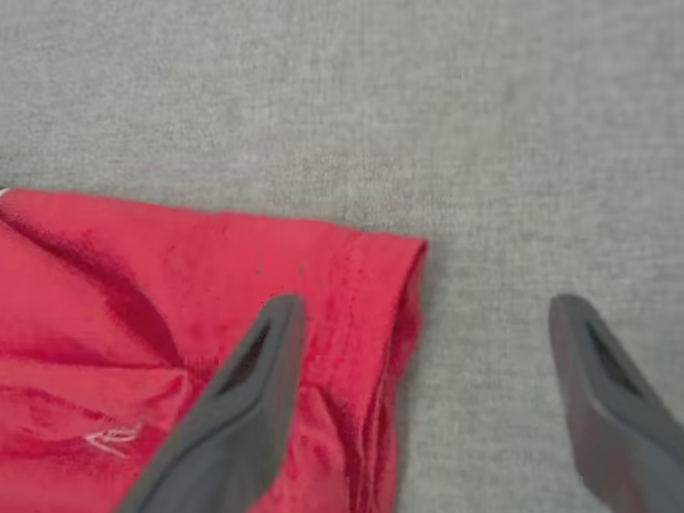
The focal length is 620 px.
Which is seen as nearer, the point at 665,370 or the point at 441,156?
the point at 665,370

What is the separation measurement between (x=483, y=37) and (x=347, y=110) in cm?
4.3

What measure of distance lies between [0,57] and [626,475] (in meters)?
0.257

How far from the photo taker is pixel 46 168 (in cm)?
22.4

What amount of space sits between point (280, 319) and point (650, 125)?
0.348 feet

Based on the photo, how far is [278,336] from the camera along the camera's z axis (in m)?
0.095

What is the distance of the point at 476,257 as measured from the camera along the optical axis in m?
0.158

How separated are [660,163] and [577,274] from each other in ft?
0.110

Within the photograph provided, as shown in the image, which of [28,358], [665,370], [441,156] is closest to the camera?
[665,370]

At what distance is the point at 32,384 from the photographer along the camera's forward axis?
0.194 meters

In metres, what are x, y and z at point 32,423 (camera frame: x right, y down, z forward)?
(-0.093, 0.050, 0.195)

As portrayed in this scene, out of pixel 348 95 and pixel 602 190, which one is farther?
pixel 348 95

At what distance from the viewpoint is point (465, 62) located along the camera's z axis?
16.7 centimetres

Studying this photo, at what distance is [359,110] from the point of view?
0.178 meters

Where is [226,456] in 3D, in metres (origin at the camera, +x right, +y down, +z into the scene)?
(-0.014, 0.024, 0.077)

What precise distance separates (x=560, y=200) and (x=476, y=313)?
1.41 inches

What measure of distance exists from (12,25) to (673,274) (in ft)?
0.802

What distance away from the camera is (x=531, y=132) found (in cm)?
15.7

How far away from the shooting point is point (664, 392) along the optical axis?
0.136m

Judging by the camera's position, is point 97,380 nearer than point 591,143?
No

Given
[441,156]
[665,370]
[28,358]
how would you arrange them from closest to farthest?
[665,370] < [441,156] < [28,358]

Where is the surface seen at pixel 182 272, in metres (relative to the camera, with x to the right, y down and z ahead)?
(-0.044, 0.004, 0.181)

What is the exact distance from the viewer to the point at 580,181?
150mm
